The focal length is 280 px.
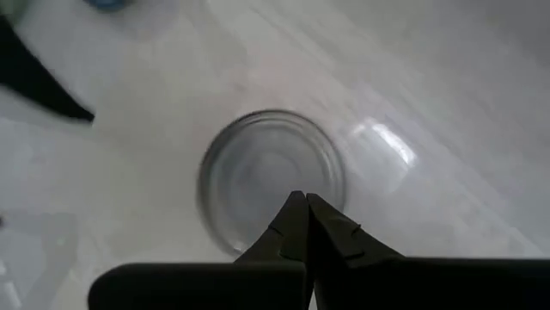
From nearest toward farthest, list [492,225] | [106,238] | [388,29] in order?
[492,225] → [388,29] → [106,238]

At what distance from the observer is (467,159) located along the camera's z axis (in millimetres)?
162

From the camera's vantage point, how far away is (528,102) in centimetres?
15.9

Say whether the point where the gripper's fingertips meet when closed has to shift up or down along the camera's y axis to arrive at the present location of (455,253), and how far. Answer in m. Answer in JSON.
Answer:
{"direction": "down", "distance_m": 0.036}

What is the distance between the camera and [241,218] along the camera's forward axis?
0.193 metres

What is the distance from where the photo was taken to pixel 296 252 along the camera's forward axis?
0.206 feet

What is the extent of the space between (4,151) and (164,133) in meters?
0.185

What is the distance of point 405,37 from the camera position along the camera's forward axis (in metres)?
0.186

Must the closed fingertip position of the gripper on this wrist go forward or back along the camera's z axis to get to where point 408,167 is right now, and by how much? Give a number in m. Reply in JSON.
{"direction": "forward", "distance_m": 0.060}

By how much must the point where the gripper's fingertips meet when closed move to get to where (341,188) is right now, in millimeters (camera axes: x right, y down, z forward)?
(30, 2, 68)

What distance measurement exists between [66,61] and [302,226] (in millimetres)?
314

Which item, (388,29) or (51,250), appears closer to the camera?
(388,29)

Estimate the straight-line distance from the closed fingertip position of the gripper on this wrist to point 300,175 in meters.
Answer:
0.078

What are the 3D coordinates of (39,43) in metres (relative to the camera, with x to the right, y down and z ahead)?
(-0.250, -0.118, 0.291)

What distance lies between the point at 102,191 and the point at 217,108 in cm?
12.0

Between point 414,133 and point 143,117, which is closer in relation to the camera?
point 414,133

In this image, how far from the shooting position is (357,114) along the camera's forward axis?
0.605 ft

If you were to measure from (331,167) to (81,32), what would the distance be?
282 millimetres

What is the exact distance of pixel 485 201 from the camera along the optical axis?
15.5 cm

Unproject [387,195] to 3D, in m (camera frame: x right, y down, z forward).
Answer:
(0.067, 0.024, 0.170)

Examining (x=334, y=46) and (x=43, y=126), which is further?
(x=43, y=126)

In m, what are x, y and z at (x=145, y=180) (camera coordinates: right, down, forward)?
(-0.105, 0.019, 0.220)

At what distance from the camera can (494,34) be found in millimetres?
171

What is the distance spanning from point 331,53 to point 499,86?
10.5 cm

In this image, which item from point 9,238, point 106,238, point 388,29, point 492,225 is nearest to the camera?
point 492,225

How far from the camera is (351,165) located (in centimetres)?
17.9

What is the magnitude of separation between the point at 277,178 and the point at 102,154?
158mm
